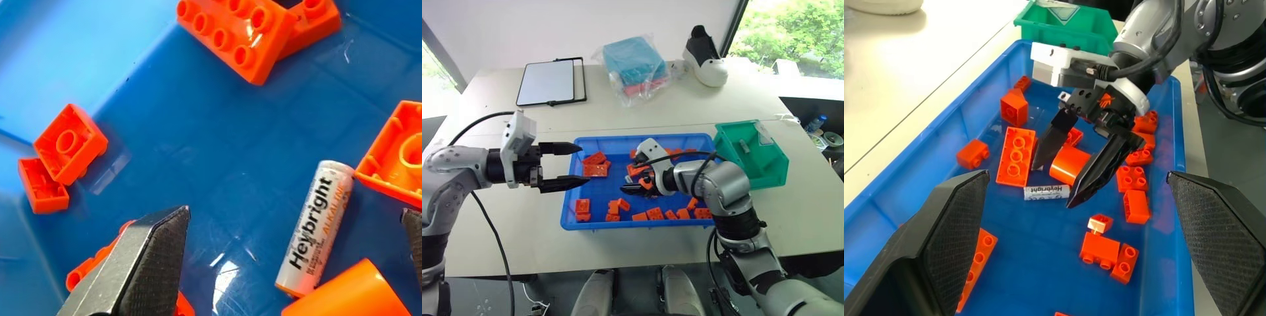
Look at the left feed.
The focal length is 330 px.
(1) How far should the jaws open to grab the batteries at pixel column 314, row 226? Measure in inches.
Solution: I'd put it at 0.6in.
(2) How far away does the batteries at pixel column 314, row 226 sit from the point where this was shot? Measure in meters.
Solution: 0.122m.
